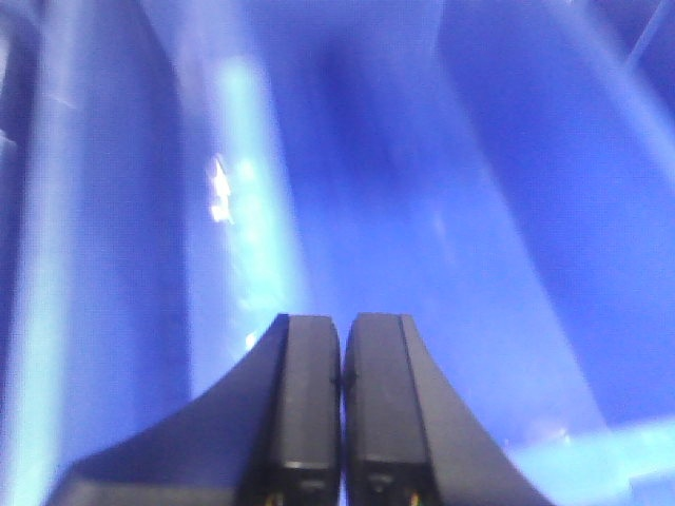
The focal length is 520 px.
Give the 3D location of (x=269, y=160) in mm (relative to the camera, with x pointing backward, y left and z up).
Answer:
(-501, 54, 67)

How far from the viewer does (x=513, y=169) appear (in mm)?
453

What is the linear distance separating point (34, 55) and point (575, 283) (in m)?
0.44

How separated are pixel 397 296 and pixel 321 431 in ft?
1.14

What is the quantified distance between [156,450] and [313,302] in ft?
1.16

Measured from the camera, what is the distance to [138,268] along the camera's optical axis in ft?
1.20

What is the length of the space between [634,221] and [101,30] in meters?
0.39

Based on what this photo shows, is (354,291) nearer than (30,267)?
No

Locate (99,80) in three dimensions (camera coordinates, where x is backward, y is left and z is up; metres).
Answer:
(-0.353, 0.152, 0.101)

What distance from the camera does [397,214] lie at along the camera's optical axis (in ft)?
1.54

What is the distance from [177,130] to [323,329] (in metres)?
0.46

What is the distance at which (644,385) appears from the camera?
1.091ft

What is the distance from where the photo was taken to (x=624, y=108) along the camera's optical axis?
1.043 feet

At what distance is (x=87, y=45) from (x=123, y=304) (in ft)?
0.56

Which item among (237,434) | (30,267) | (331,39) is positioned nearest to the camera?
(237,434)

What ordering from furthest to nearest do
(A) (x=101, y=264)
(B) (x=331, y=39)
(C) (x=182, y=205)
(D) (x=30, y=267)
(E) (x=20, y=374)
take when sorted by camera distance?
(B) (x=331, y=39) → (C) (x=182, y=205) → (A) (x=101, y=264) → (D) (x=30, y=267) → (E) (x=20, y=374)

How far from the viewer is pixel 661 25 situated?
44.3 centimetres

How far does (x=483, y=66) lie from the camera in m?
0.48

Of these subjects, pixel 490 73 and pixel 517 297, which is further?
pixel 490 73

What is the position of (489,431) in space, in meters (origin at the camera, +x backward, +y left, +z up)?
(-0.365, -0.114, -0.140)

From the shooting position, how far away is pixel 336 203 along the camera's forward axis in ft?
1.56

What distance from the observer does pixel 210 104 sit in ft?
1.77

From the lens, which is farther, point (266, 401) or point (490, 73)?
point (490, 73)
